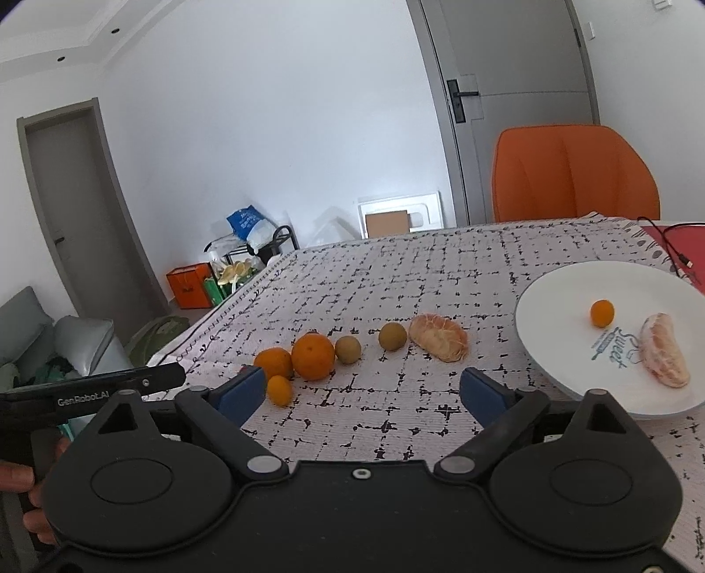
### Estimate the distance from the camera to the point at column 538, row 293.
Maybe 27.3cm.

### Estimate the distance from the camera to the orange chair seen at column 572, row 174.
Maybe 67.4cm.

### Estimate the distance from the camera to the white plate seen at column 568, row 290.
Maybe 27.6cm.

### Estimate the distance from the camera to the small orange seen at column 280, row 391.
Maybe 27.4cm.

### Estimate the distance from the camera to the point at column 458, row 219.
Maybe 172.9cm.

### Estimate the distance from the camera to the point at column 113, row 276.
Maybe 209.6cm.

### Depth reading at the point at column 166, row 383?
Somewhere near 18.5cm.

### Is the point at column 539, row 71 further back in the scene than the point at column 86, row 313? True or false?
false

